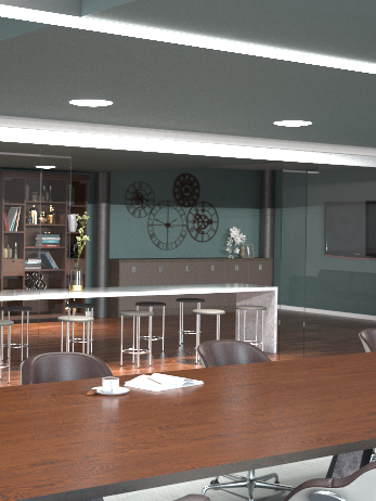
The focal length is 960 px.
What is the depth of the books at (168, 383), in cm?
388.7
